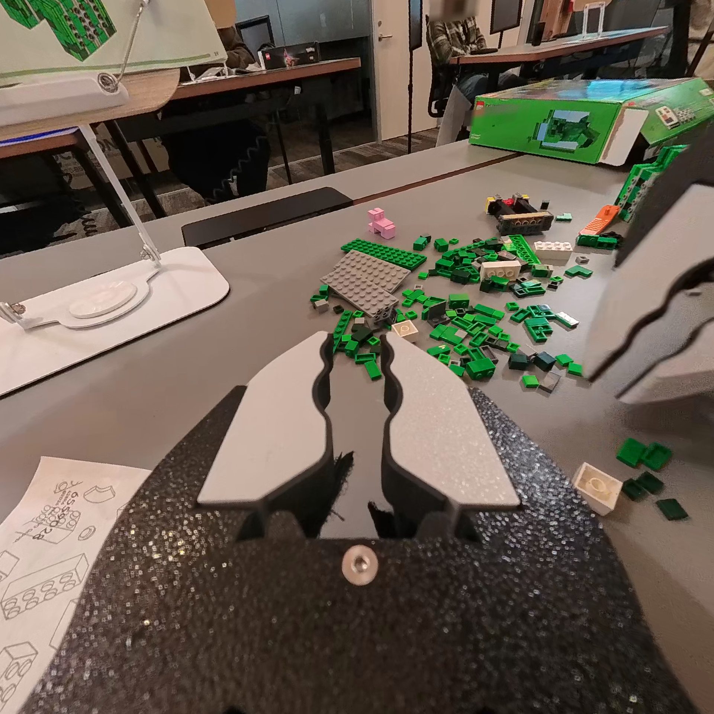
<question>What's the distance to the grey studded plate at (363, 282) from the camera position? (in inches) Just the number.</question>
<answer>11.4</answer>
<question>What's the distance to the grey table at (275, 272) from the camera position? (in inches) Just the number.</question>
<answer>13.3</answer>
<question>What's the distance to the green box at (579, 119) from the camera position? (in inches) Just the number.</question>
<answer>18.0</answer>
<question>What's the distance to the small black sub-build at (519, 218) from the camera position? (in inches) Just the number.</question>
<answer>13.0</answer>
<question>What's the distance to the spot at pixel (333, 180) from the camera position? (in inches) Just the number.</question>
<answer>21.9</answer>
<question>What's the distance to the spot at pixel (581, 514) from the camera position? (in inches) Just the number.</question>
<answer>2.4</answer>
